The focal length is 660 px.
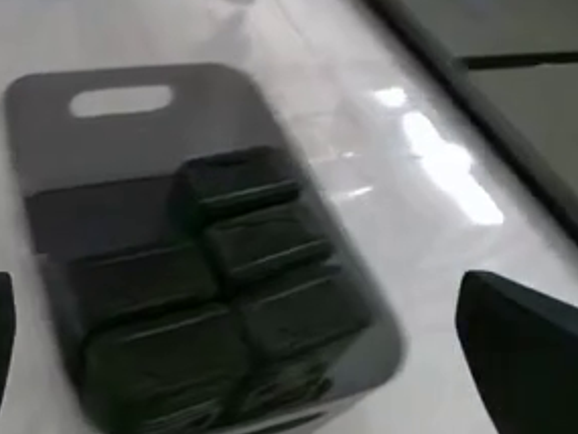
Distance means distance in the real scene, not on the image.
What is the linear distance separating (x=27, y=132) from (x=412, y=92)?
1.111ft

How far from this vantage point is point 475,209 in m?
0.48

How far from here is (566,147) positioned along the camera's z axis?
6.601ft

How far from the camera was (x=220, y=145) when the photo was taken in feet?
1.18

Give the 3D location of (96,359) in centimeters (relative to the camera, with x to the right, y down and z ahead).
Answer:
(-6.9, 5.1, 23.1)

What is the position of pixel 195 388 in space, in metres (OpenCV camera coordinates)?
(-0.034, 0.062, 0.238)

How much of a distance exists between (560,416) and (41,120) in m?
0.29

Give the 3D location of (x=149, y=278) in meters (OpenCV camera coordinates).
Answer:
(-0.056, 0.024, 0.258)

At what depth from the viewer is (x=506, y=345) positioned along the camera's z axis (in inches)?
3.92

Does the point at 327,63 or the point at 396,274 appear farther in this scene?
the point at 327,63

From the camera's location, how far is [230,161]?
311 mm

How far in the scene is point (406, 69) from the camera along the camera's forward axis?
57.2 centimetres

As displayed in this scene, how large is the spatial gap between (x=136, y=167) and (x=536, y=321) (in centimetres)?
29.3

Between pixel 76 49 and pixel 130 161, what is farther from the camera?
pixel 76 49

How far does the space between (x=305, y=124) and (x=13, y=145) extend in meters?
0.23

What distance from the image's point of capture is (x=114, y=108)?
347mm

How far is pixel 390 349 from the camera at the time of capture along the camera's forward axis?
0.28 m

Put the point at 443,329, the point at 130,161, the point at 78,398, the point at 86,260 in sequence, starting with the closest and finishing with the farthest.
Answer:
the point at 78,398 → the point at 86,260 → the point at 130,161 → the point at 443,329

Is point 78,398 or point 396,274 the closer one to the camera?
point 78,398

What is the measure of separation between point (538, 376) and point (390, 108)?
0.45 m

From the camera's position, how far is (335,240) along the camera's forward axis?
12.15 inches

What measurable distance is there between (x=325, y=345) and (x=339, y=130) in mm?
253

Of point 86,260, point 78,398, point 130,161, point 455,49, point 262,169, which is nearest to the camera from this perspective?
point 78,398
